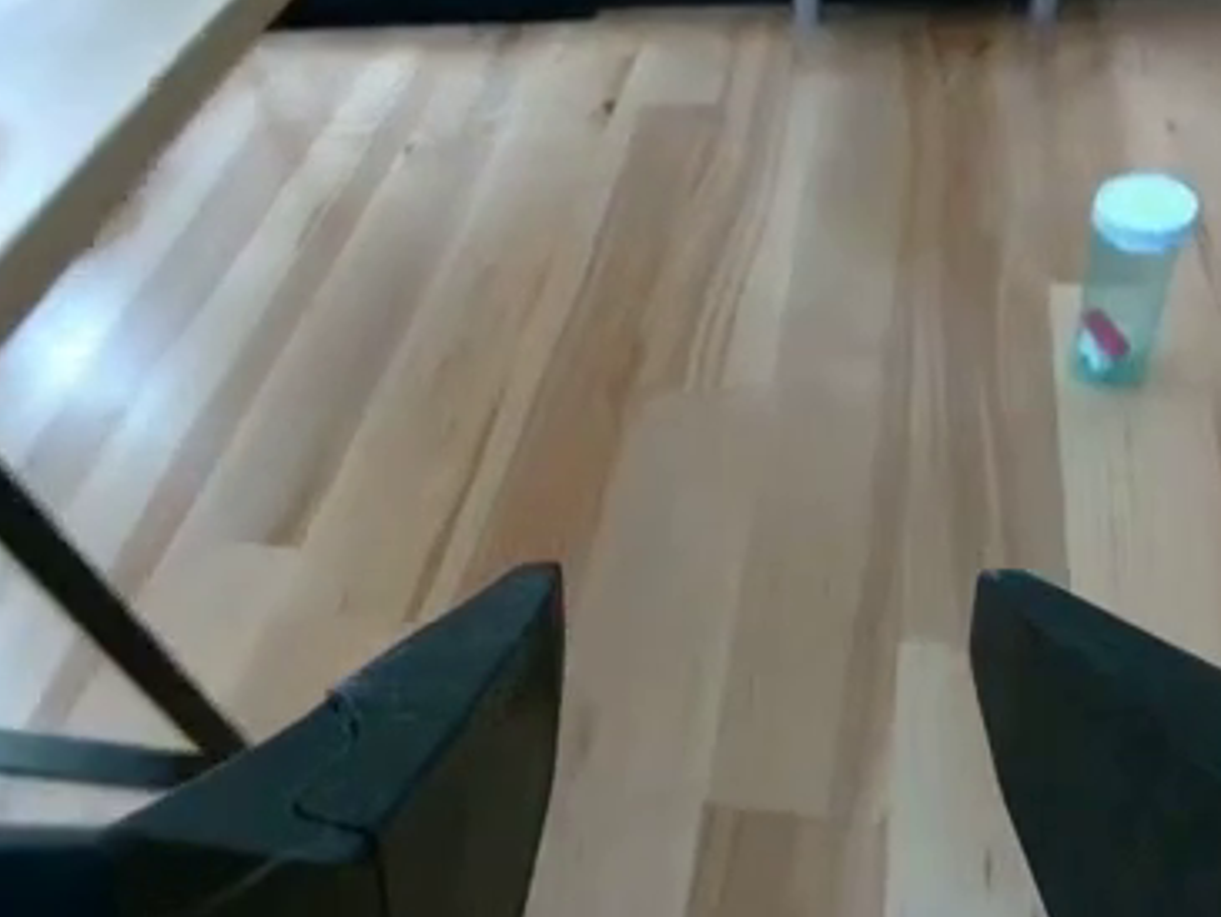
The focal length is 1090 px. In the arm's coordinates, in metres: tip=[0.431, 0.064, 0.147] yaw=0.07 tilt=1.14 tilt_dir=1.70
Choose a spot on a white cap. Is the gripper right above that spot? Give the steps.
White cap: pixel (1145, 205)
Spot straight below the gripper: below the image
Error right in the image ≈ 0.102 m
Error up in the image ≈ 0.187 m
Image right, in the arm's axes = (cos(yaw), sin(yaw)) = (cos(0.07), sin(0.07)) = (0.998, 0.070)
Image up, in the arm's axes = (-sin(yaw), cos(yaw)) = (-0.070, 0.998)
Move = error right * image right + error up * image up = 0.102 * (0.998, 0.070) + 0.187 * (-0.070, 0.998) = (0.089, 0.194) m
New position = tip + move = (0.431, 0.064) + (0.089, 0.194) = (0.520, 0.258) m
Length of the move = sqrt(0.089^2 + 0.194^2) = 0.213 m
Lined up (within 0.02 m)? 0.213 >= 0.02, so no
